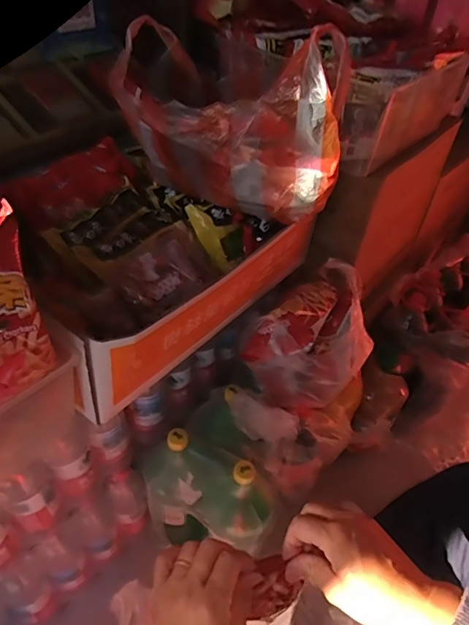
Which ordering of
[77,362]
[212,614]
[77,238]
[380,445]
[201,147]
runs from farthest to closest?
[380,445] > [77,238] > [201,147] > [77,362] > [212,614]

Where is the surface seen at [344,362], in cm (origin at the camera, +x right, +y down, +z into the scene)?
(16.7, 7.6, 69.8)

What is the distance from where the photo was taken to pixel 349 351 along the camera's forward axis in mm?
702

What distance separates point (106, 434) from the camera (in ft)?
2.078

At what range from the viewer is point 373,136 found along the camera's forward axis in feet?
2.126

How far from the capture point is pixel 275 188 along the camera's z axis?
55.6 centimetres

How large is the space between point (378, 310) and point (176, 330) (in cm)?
57.7

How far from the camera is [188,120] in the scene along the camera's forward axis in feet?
1.690

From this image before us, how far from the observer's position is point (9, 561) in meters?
0.584

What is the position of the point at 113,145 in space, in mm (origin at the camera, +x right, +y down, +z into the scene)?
(-181, -250, 689)

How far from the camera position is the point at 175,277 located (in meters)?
0.576

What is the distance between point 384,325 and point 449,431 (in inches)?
13.95

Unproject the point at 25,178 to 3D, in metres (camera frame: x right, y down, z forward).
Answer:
(-0.276, -0.177, 0.606)

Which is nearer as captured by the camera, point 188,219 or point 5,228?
point 5,228

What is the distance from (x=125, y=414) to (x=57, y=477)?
0.428ft

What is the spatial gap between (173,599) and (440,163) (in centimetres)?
93.7

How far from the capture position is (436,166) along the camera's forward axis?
971 millimetres

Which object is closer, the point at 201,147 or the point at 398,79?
the point at 201,147

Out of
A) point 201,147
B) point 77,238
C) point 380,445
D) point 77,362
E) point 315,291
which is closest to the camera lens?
point 77,362

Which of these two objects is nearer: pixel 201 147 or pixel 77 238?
pixel 201 147

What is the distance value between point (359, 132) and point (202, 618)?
0.593 metres

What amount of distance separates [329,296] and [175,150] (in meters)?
0.318

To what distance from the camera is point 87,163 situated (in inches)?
26.04
